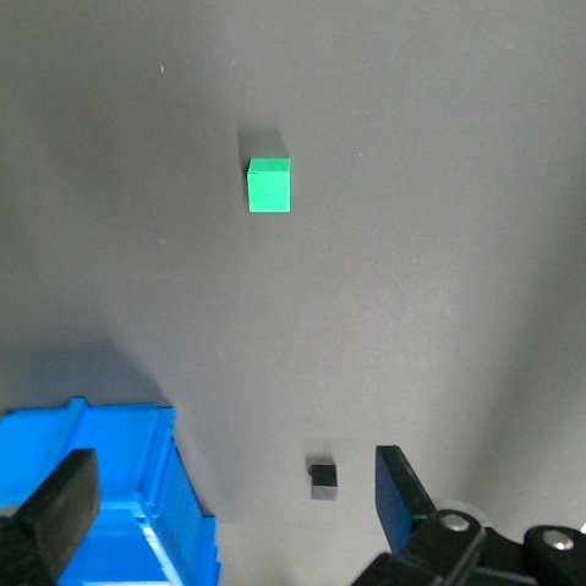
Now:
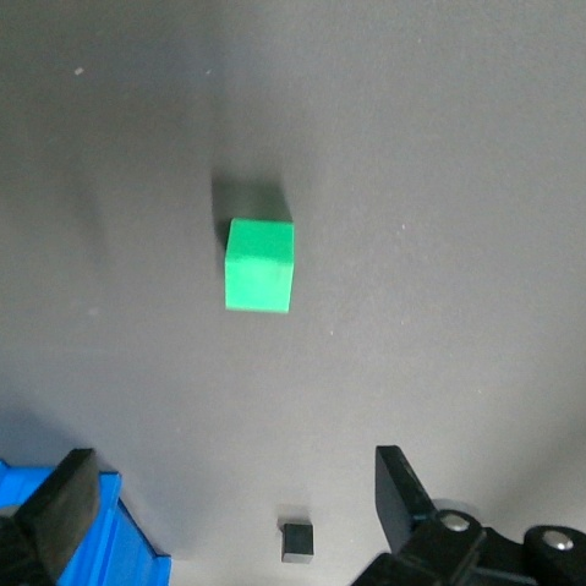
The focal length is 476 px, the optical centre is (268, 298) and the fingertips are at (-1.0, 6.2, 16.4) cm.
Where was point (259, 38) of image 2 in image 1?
[250, 31]
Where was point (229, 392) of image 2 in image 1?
[257, 309]
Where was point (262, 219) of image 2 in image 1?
[269, 157]
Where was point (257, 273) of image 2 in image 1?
[267, 182]
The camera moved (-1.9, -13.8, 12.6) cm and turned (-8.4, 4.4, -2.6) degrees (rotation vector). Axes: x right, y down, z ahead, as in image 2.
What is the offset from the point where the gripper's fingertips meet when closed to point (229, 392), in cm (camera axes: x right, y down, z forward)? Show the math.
In image 1: (257, 309)
Lens distortion: small
Corrected for the turn = (257, 309) rotated by (8.4, -4.4, 2.6) degrees = (221, 237)
Parallax in y = 237 - 392 = -155 px
Pixels from centre = 237 - 298 = -61 px
Depth = (focal length * move down - pixels from centre * move ahead) / parallax = (476 * (-13.8) - (-61) * 12.6) / (-155) = (-6568.8 - (-768.6)) / (-155) = -5800.2 / (-155) = 37.4 cm
Right of the camera = (x - centre x) * depth / focal length = (229 - 268) * 37.4 / 476 = -3.1 cm
Down from the camera = (y - centre y) * depth / focal length = (392 - 298) * 37.4 / 476 = 7.4 cm
Offset = (right, down, depth) - fingertips = (-3.1, 7.4, 37.4) - (-1.0, 6.2, 16.4) = (-2.1, 1.2, 21.0) cm
Between the fingers? no
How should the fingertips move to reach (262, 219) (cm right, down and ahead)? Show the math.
In image 1: (269, 157)
Lens distortion: small
Corrected for the turn = (269, 157) rotated by (8.4, -4.4, 2.6) degrees = (240, 76)
Parallax in y = 76 - 219 = -143 px
Pixels from centre = 76 - 298 = -222 px
Depth = (focal length * move down - pixels from centre * move ahead) / parallax = (476 * (-13.8) - (-222) * 12.6) / (-143) = (-6568.8 - (-2797.2)) / (-143) = -3771.6 / (-143) = 26.4 cm
Right of the camera = (x - centre x) * depth / focal length = (262 - 268) * 26.4 / 476 = -0.3 cm
Down from the camera = (y - centre y) * depth / focal length = (219 - 298) * 26.4 / 476 = -4.4 cm
Offset = (right, down, depth) - fingertips = (-0.3, -4.4, 26.4) - (-1.0, 6.2, 16.4) = (0.7, -10.6, 10.0) cm
Between the fingers? no
